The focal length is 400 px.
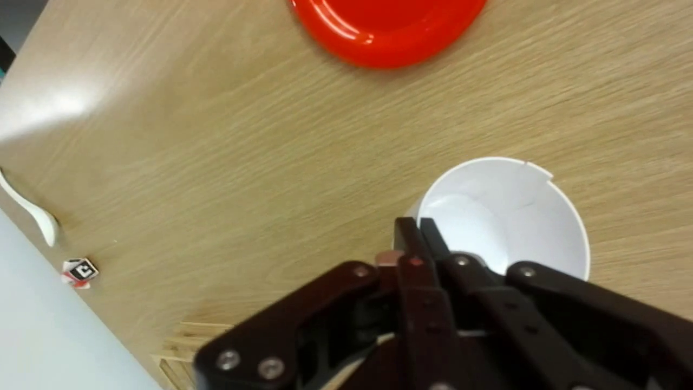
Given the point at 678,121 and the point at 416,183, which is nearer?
the point at 678,121

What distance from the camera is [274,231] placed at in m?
0.396

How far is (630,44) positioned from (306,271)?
317 millimetres

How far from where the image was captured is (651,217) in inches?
10.05

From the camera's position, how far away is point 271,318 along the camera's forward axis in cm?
9.8

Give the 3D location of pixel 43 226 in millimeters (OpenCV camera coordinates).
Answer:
(-431, 40, 564)

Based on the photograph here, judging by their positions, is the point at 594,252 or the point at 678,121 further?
the point at 594,252

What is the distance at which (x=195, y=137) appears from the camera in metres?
0.374

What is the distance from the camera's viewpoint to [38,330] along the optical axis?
66.1 cm

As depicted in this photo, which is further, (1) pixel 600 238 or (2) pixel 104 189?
(2) pixel 104 189

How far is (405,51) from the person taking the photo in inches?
9.97

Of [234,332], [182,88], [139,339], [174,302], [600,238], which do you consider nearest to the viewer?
[234,332]

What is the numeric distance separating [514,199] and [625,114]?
0.101 m

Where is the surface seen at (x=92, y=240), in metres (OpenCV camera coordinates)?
(-0.353, 0.059, 0.550)

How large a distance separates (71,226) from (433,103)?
0.535m

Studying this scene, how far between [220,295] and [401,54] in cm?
36.9

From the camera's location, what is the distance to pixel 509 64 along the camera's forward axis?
0.797 ft

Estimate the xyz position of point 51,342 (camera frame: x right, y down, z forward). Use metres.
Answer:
(-0.499, 0.244, 0.670)

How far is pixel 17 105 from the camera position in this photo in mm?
463

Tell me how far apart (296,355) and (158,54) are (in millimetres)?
335

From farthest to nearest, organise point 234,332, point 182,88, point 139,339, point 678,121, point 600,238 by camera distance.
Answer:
point 139,339, point 182,88, point 600,238, point 678,121, point 234,332

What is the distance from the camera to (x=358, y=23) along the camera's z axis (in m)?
0.260

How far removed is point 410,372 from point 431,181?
0.240 m
